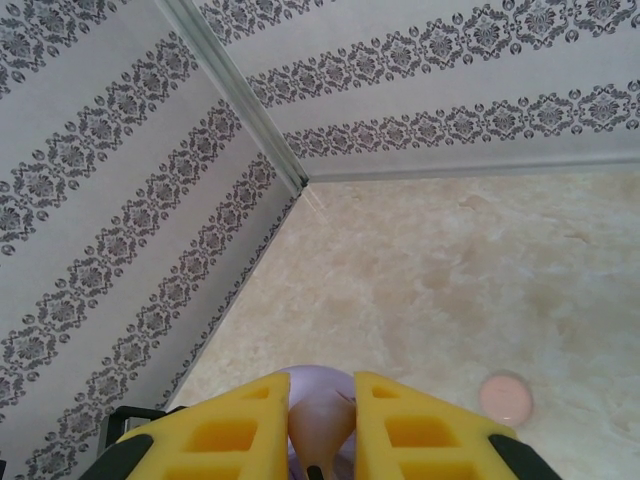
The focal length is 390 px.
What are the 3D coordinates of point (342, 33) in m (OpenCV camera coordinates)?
(0.033, -0.313, 0.580)

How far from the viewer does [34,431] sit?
546 mm

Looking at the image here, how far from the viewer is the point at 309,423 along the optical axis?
9.0 cm

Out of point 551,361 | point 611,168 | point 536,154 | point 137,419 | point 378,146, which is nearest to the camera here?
point 137,419

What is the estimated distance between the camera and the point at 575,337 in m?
0.41

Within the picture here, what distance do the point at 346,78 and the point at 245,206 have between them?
1.069ft

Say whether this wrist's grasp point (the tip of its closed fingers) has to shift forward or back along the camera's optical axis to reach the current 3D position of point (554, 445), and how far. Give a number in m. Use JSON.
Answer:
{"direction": "forward", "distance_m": 0.268}

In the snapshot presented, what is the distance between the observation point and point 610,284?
427 millimetres

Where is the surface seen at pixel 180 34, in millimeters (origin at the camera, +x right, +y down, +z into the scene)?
(-241, -361, 671)

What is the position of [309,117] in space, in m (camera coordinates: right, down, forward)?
(-0.021, -0.242, 0.752)

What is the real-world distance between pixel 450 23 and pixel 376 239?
321 millimetres

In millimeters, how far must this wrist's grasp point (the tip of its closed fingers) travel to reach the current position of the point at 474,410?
384

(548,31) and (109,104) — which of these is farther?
(109,104)

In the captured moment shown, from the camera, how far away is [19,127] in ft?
1.67

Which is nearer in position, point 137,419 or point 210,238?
point 137,419

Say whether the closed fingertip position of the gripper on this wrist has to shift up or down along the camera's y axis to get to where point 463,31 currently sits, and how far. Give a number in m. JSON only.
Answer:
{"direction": "up", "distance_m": 0.308}

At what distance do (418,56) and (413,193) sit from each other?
216mm

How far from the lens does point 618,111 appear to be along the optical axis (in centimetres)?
49.0

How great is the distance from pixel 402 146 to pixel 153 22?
18.26 inches

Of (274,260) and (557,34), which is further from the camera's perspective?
(274,260)

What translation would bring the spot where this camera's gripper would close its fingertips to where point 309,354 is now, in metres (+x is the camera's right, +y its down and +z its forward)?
(-0.016, 0.122, 0.468)

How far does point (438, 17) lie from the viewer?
19.70 inches

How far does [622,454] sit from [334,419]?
15.03 inches

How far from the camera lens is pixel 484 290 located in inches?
19.48

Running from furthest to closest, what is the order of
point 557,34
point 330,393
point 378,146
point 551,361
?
1. point 378,146
2. point 557,34
3. point 551,361
4. point 330,393

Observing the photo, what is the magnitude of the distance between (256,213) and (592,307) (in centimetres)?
61.3

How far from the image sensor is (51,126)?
0.54 meters
